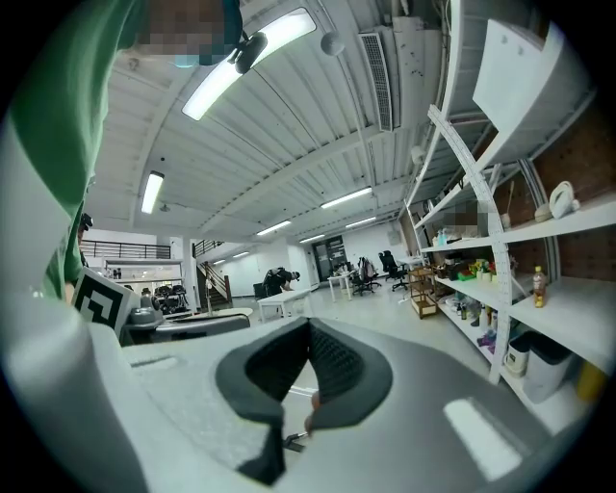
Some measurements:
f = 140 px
Query: How much is the distance from point [200, 171] to point [350, 203]?
Options: 3.73 meters | 1.91 meters | 0.50 meters | 0.98 meters
Result: 3.73 meters
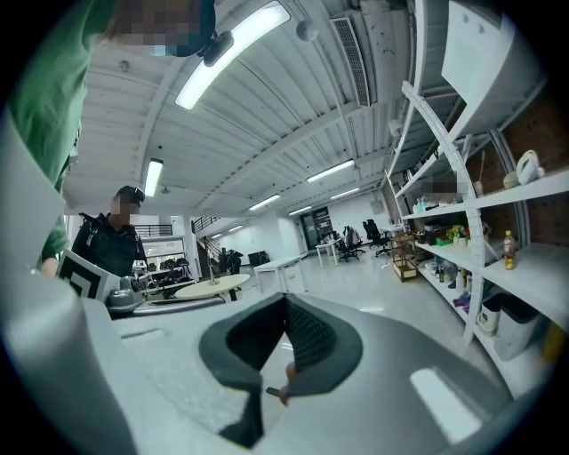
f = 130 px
Query: How much is the distance from point [315, 274] to point [201, 154]?
Options: 3.88 meters | 7.90 meters
Result: 3.88 meters
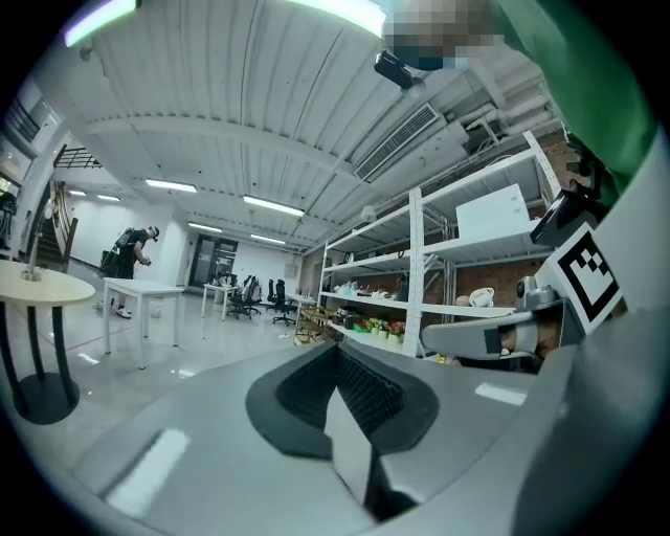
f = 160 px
Query: How much is the distance from point [370, 316] to point [375, 143]?
Options: 4.23 meters | 2.38 meters
Result: 2.38 meters
